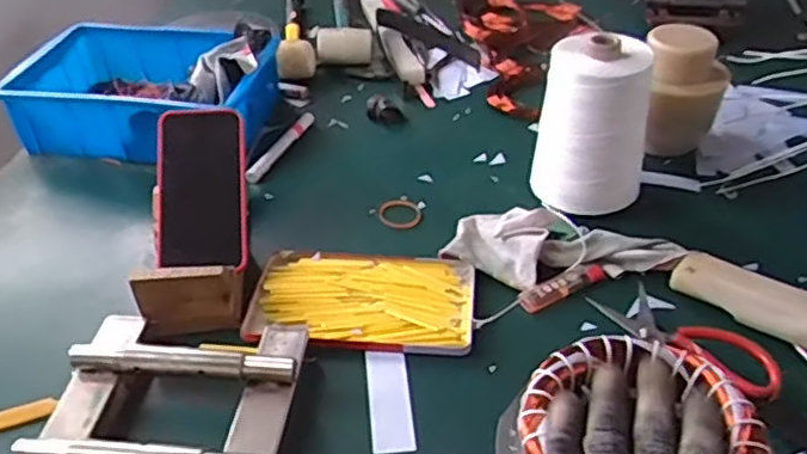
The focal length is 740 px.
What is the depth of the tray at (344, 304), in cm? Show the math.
Opposite edges: (251, 301), (475, 310)
Actual size ≈ 20.6 cm
Size in the image = √((475 − 251)² + (310 − 301)²) = 224 px
Depth = focal length × actual size / size in the image = 740 × 20.6 / 224 = 68.1 cm
